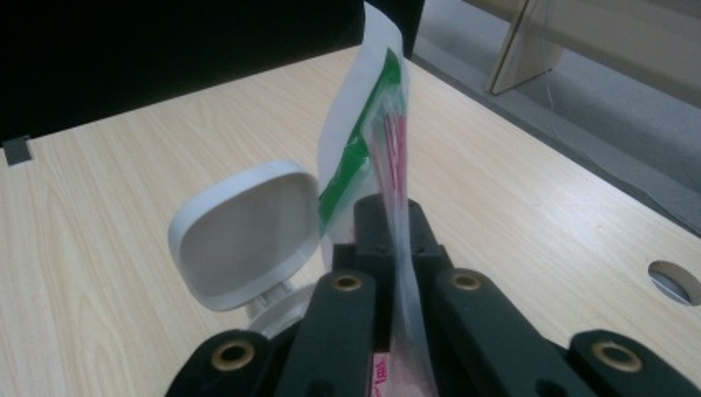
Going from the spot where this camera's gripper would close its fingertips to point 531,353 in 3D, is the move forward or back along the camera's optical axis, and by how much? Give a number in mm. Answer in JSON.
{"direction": "back", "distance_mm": 60}

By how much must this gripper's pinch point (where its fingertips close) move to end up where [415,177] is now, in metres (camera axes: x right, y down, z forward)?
(0.067, -0.030, 0.302)

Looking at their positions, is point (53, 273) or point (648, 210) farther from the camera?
point (648, 210)

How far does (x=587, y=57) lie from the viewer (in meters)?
1.423

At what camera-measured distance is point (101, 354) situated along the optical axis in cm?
26.4

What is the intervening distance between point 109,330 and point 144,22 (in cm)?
45.5

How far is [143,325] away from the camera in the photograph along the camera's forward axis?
0.280 meters

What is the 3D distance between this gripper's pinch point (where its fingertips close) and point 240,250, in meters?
0.083

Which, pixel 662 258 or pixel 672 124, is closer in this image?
pixel 662 258

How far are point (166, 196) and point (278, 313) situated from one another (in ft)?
0.777

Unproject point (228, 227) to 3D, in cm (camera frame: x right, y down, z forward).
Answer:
(-5.1, 1.2, 15.3)

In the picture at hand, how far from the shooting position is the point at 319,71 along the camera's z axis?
21.70 inches

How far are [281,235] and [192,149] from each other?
284 mm

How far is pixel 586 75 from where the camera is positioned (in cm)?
198.7

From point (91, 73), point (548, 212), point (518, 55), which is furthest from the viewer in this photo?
point (518, 55)

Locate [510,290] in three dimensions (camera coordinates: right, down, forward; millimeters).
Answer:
(146, 84, 326)

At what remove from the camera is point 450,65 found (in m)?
1.934

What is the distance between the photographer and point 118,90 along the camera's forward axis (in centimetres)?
55.5

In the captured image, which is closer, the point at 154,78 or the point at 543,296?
the point at 543,296

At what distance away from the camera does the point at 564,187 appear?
0.423 meters

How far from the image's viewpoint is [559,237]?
0.372m

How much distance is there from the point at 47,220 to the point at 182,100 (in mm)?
216

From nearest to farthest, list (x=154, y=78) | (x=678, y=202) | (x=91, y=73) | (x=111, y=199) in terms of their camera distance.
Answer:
(x=111, y=199), (x=91, y=73), (x=154, y=78), (x=678, y=202)

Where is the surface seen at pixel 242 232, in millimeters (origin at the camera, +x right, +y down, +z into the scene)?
(-48, 15, 161)

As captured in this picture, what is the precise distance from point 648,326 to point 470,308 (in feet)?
1.187

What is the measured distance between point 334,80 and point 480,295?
51.5 centimetres

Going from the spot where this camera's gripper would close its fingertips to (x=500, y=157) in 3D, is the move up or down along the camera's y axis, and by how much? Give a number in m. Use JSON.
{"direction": "up", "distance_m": 0.057}
